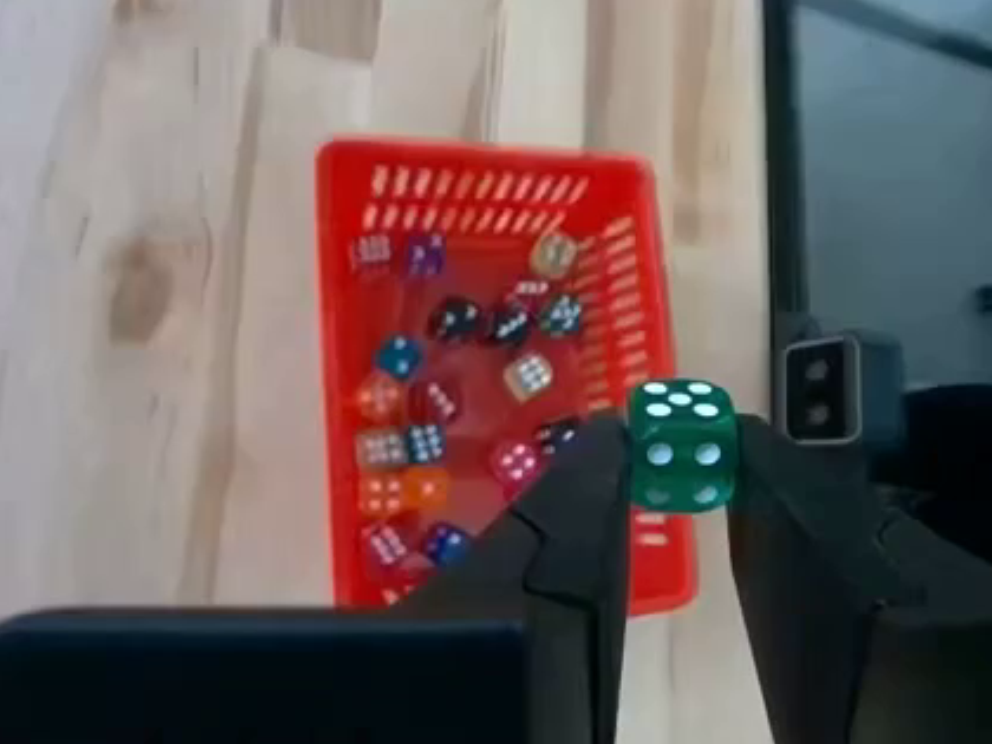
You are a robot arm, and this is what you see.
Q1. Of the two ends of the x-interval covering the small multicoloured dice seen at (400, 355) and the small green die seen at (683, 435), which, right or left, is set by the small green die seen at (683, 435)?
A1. right

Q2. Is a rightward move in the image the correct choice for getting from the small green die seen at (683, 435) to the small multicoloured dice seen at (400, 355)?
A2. no

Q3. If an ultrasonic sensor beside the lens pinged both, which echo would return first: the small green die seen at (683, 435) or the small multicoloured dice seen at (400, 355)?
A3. the small green die

